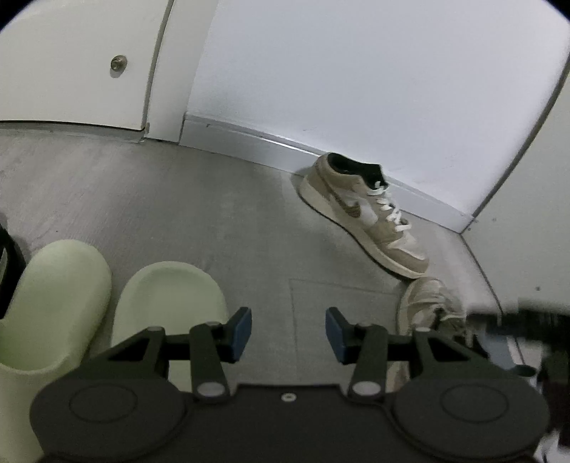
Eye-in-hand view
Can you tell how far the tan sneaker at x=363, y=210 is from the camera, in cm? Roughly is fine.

37cm.

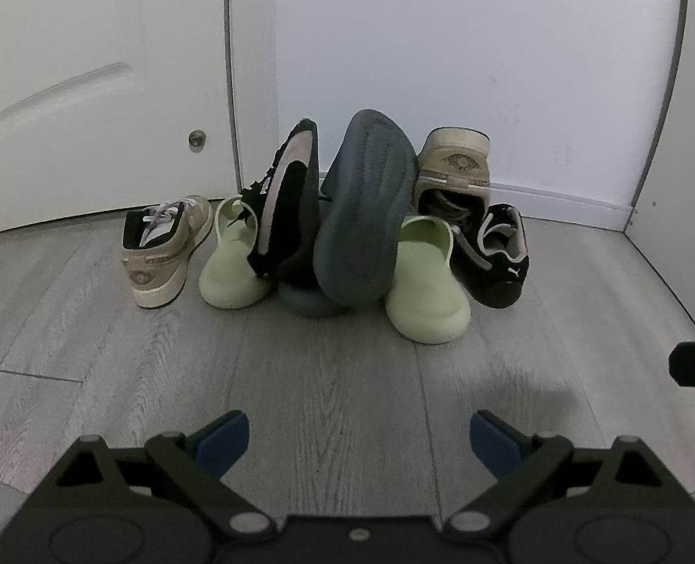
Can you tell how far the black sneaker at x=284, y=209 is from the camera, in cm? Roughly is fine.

36cm.

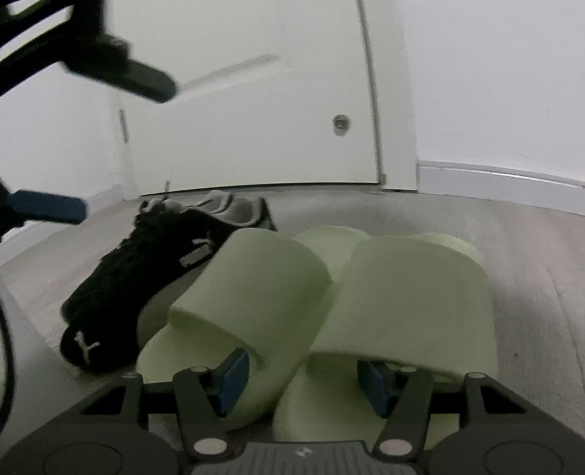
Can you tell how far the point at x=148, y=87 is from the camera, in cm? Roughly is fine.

10cm.

